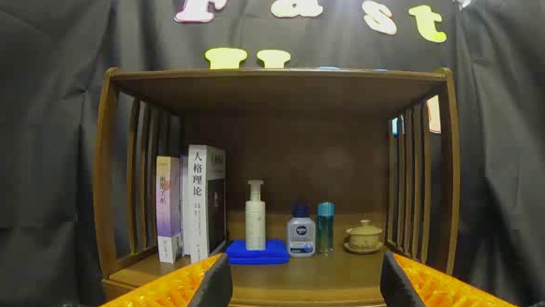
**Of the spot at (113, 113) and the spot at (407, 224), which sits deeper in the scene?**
The spot at (407, 224), I'd say.

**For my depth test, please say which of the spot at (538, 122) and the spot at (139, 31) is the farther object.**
The spot at (139, 31) is farther.

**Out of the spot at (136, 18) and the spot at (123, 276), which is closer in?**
The spot at (123, 276).

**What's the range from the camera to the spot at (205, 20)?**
1.182 metres, roughly.

